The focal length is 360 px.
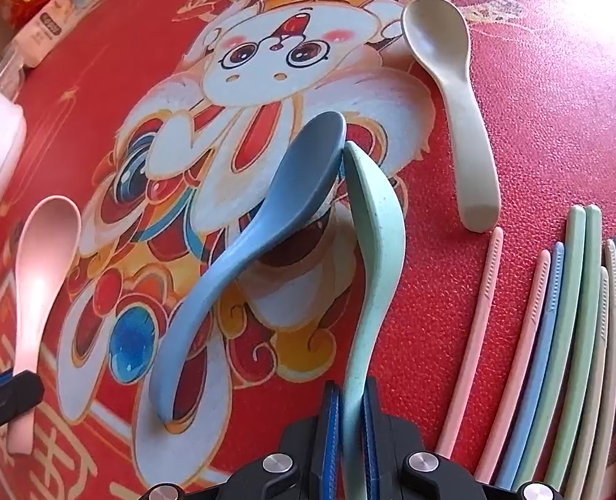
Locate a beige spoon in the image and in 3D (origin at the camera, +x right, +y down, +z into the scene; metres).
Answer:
(453, 92), at (0.059, -0.070, 0.137)

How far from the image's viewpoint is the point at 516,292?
0.387 feet

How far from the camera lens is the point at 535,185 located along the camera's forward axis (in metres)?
0.13

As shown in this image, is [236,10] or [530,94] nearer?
[530,94]

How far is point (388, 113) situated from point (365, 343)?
0.11 metres

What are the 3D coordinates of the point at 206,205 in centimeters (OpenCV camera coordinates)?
(-5.1, -2.3, 17.7)

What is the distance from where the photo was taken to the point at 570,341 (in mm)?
103

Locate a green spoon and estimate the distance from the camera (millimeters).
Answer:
[376,269], 109 millimeters

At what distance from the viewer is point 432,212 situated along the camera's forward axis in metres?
0.14

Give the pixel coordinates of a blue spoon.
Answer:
(261, 239)

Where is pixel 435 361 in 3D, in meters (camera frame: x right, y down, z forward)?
(0.045, 0.039, 0.118)

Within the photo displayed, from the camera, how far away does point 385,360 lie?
0.12m

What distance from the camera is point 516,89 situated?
153mm

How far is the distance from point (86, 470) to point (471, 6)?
14.39 inches

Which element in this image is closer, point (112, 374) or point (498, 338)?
point (498, 338)

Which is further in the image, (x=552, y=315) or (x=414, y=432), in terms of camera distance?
(x=552, y=315)

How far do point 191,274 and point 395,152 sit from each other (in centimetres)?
10.7

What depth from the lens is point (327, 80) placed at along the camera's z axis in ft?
0.62

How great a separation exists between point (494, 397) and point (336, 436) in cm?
6.1

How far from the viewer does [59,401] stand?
166 mm
